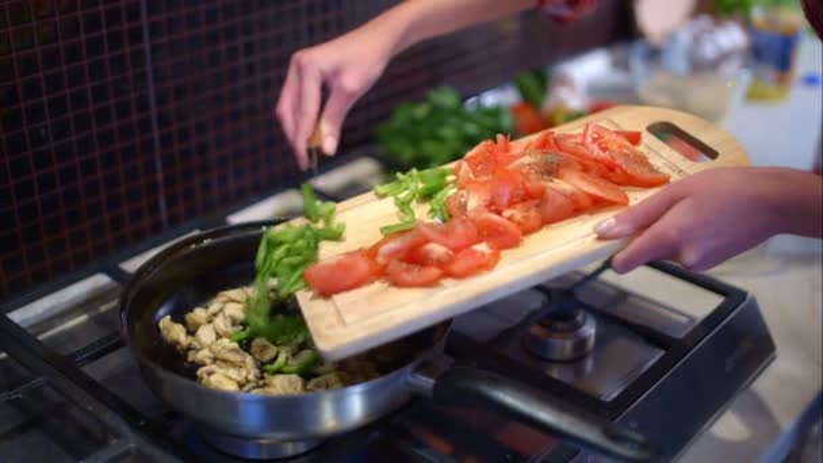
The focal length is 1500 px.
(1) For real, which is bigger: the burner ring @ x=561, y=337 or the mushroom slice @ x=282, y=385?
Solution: the burner ring
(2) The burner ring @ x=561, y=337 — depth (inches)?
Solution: about 48.2 inches
